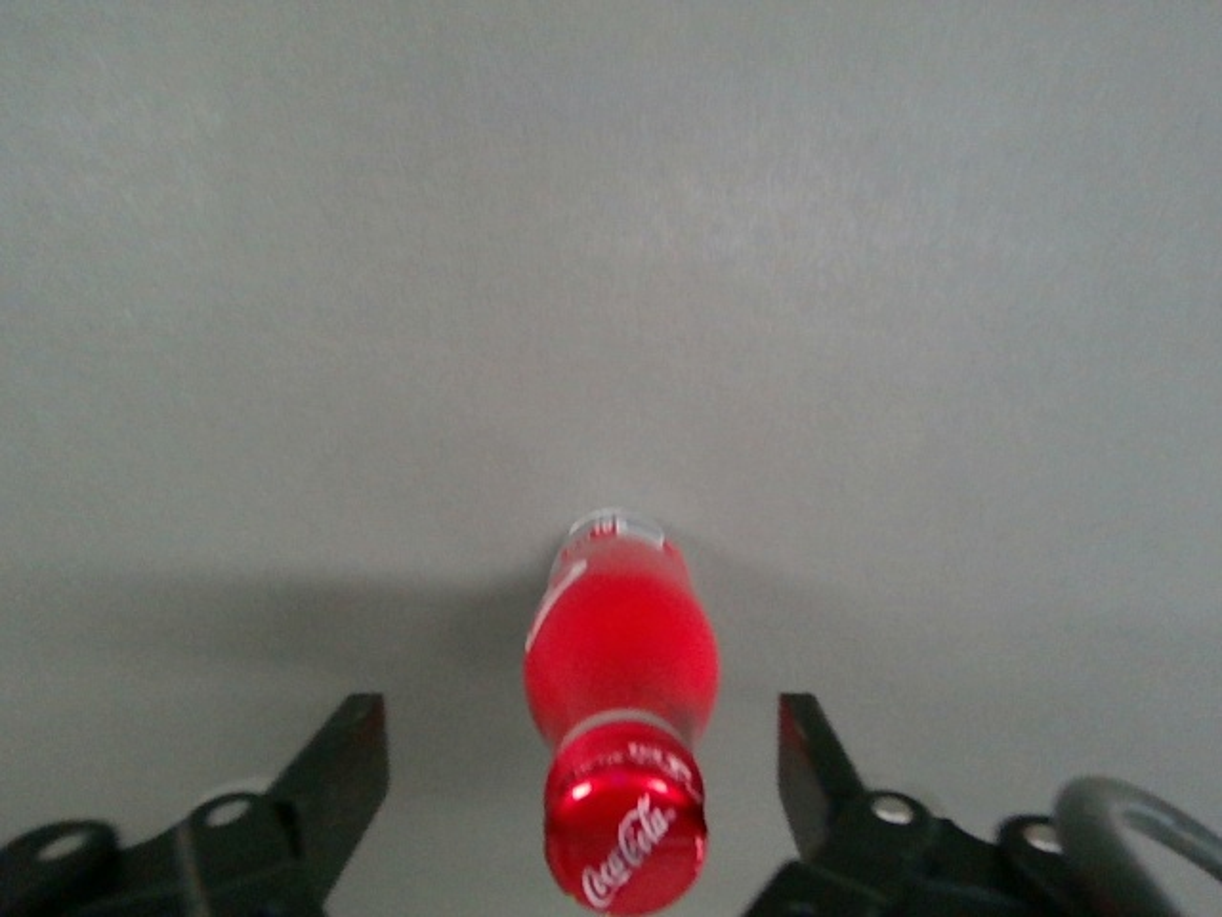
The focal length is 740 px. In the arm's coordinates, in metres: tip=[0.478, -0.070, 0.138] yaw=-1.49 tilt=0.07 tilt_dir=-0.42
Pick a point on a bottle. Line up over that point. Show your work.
Bottle: at (621, 658)
Where the gripper would land: (573, 712)
Gap right in the picture ~ 0.011 m
Gap up in the picture ~ 0.009 m
Picture right, in the arm's axes = (cos(yaw), sin(yaw)) = (cos(-1.49), sin(-1.49)) = (0.081, -0.997)
Picture up, in the arm's axes = (-sin(yaw), cos(yaw)) = (0.997, 0.081)
Move = gap right * picture right + gap up * picture up = 0.011 * (0.081, -0.997) + 0.009 * (0.997, 0.081) = (0.010, -0.010) m
Goal = tip + move = (0.478, -0.070) + (0.010, -0.010) = (0.488, -0.080) m
Distance to move = sqrt(0.010**2 + (-0.010)**2) = 0.014 m
Already lined up (within 0.02 m)? 0.014 < 0.02, so yes
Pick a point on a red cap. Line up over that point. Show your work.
Red cap: at (625, 837)
Where the gripper would land: (573, 712)
Gap right in the picture ~ 0.010 m
Gap up in the picture ~ -0.004 m
Picture right, in the arm's axes = (cos(yaw), sin(yaw)) = (cos(-1.49), sin(-1.49)) = (0.081, -0.997)
Picture up, in the arm's axes = (-sin(yaw), cos(yaw)) = (0.997, 0.081)
Move = gap right * picture right + gap up * picture up = 0.010 * (0.081, -0.997) + (-0.004) * (0.997, 0.081) = (-0.003, -0.010) m
Goal = tip + move = (0.478, -0.070) + (-0.003, -0.010) = (0.475, -0.080) m
Distance to move = sqrt((-0.003)**2 + (-0.010)**2) = 0.010 m
Already lined up (within 0.02 m)? 0.010 < 0.02, so yes
